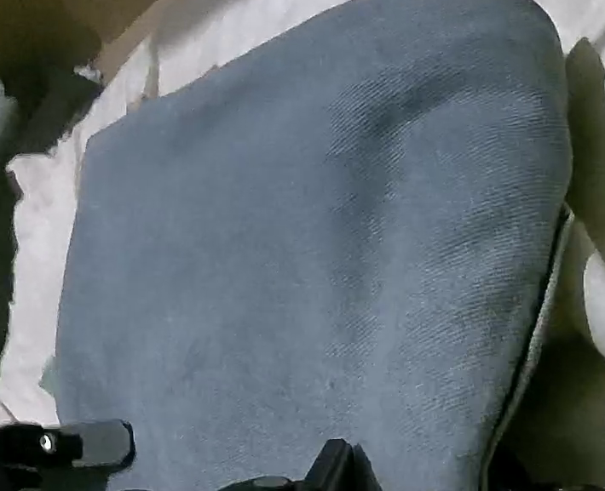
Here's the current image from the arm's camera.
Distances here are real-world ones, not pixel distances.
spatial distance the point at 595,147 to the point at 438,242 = 58 mm.
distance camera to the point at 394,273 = 140 mm.
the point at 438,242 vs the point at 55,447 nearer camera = The point at 438,242.
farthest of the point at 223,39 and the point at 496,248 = The point at 223,39.
